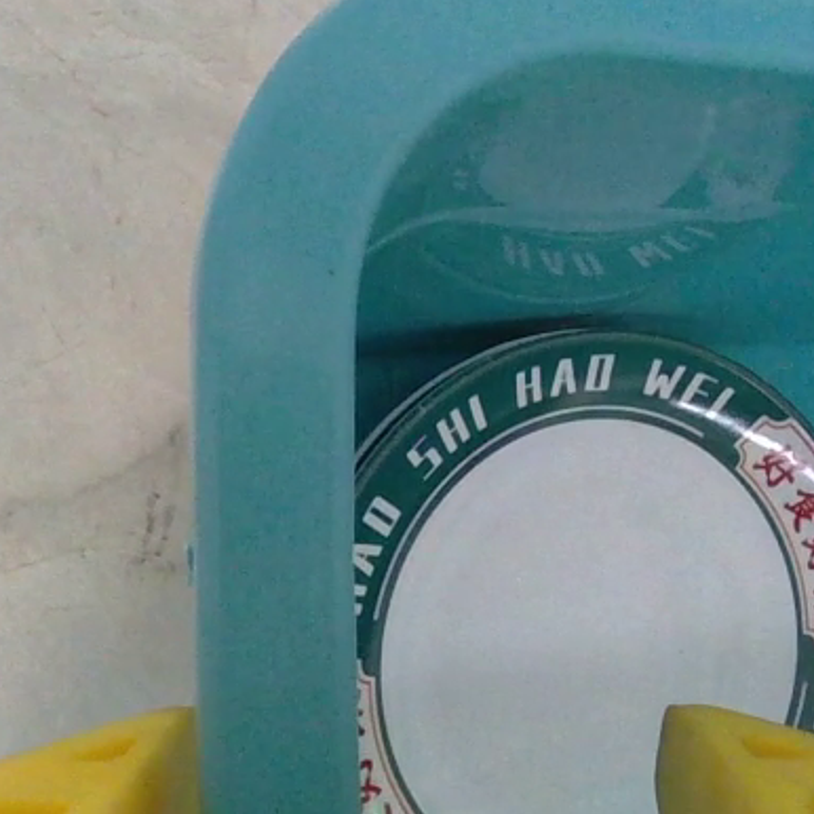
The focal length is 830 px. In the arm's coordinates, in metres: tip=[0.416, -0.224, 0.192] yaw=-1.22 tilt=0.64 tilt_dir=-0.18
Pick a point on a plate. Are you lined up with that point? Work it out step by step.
Plate: at (612, 534)
Where the gripper would land, going straight down: (237, 602)
Gap right in the picture ≈ 0.100 m
Gap up in the picture ≈ 0.019 m
Picture right, in the arm's axes = (cos(yaw), sin(yaw)) = (cos(-1.22), sin(-1.22)) = (0.344, -0.939)
Picture up, in the arm's axes = (-sin(yaw), cos(yaw)) = (0.939, 0.344)
Move = gap right · picture right + gap up · picture up = 0.100 · (0.344, -0.939) + 0.019 · (0.939, 0.344) = (0.052, -0.087) m
Target = tip + move = (0.416, -0.224) + (0.052, -0.087) = (0.468, -0.311) m
Distance to move = √(0.052² + (-0.087)²) = 0.101 m
Lined up (within 0.02 m)? 0.101 ≥ 0.02, so no
